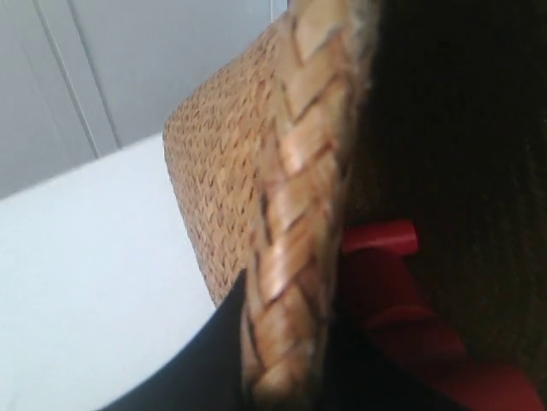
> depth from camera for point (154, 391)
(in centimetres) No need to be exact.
6 cm.
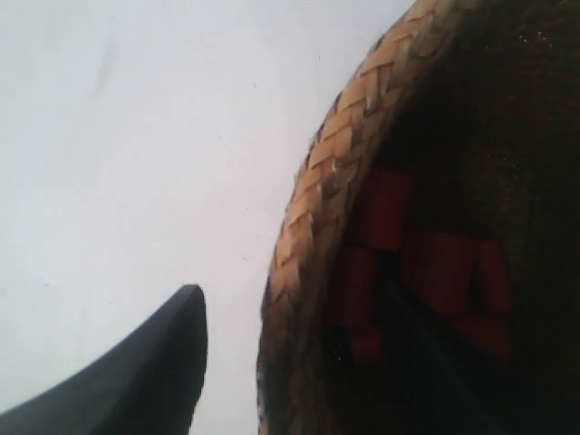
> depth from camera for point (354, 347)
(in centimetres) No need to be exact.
31 cm.
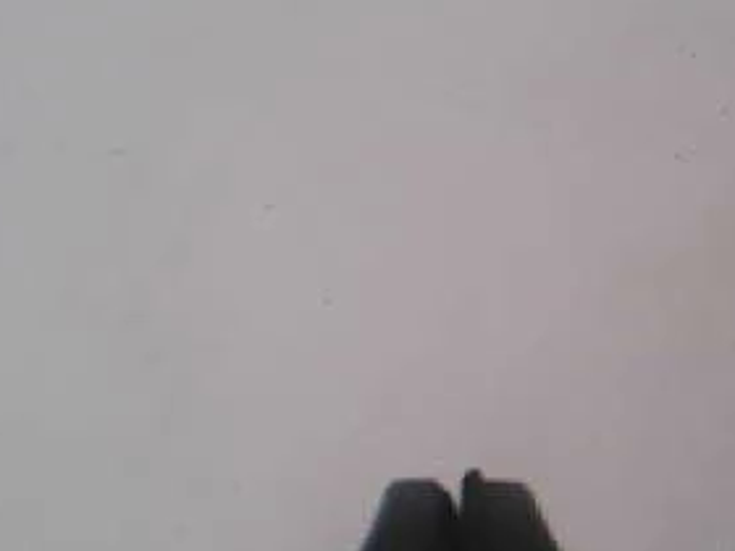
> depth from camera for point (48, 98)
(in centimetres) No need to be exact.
34 cm.
